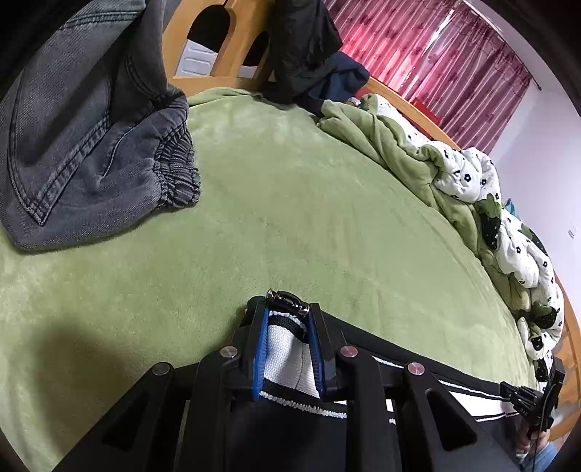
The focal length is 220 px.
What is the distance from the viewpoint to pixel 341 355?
7.3 cm

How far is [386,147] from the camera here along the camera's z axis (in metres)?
0.554

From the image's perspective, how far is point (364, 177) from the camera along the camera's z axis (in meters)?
0.444

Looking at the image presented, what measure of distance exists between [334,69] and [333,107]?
199mm

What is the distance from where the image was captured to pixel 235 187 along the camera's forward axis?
0.227 metres

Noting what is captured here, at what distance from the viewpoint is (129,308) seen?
0.105 meters

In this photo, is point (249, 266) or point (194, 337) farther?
point (249, 266)

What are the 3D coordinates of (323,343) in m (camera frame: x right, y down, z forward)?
(0.014, 0.035, 0.081)

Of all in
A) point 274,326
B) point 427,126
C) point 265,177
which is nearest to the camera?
point 274,326

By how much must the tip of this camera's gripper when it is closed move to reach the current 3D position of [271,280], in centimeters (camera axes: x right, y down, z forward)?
(-1.2, -1.3, 4.0)

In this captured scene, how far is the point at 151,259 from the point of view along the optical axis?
0.133 m

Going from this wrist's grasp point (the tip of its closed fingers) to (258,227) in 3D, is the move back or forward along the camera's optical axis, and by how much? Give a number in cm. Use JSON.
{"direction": "forward", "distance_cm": 7.2}

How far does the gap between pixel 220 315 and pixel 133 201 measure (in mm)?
102

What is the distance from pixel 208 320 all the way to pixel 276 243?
96 mm

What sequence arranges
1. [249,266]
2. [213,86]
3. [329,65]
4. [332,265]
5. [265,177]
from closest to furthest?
1. [249,266]
2. [332,265]
3. [265,177]
4. [213,86]
5. [329,65]

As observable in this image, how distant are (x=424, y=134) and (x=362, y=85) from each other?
0.334 meters

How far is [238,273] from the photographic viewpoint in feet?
0.530

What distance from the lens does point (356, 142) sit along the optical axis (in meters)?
0.569

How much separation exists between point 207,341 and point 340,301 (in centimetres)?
11.6

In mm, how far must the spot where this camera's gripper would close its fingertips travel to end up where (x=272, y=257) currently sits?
65

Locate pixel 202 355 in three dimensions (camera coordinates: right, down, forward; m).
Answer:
(-0.048, 0.059, 0.112)

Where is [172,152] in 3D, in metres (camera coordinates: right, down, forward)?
(-0.124, -0.109, 0.203)

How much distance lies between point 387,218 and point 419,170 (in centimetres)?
34.7

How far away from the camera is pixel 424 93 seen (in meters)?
1.412

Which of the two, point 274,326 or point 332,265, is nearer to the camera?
point 274,326

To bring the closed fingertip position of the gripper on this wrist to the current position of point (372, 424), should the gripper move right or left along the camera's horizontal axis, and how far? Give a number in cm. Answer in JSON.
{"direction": "right", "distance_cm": 2.2}

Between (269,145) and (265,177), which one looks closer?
(265,177)
